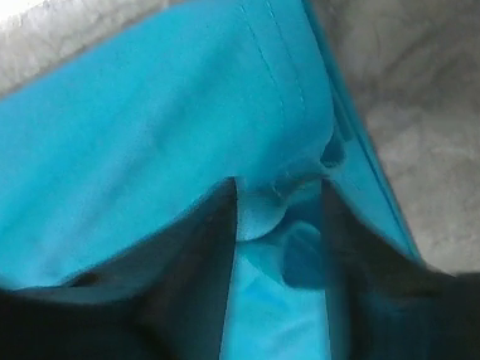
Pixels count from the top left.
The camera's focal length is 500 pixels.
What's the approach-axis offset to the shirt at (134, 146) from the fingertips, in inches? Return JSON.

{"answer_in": 1.2}

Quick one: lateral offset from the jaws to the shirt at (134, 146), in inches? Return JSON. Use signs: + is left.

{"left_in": 2.1}

